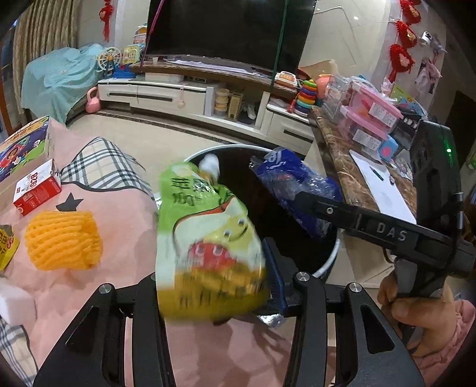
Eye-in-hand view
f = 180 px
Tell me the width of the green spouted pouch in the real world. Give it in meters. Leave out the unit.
0.052

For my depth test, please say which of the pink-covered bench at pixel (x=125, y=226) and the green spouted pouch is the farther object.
pink-covered bench

